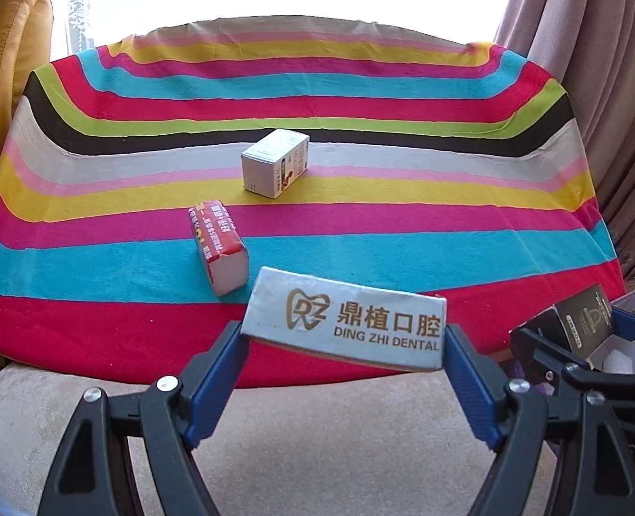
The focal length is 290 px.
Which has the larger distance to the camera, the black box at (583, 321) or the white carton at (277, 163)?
the white carton
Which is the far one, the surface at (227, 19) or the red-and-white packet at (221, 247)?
the surface at (227, 19)
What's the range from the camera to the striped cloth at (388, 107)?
45 centimeters
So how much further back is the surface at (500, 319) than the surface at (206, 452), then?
7 centimeters
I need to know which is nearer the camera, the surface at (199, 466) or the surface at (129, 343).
the surface at (199, 466)
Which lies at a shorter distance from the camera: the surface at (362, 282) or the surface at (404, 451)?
the surface at (404, 451)
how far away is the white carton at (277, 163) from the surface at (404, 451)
24 centimeters
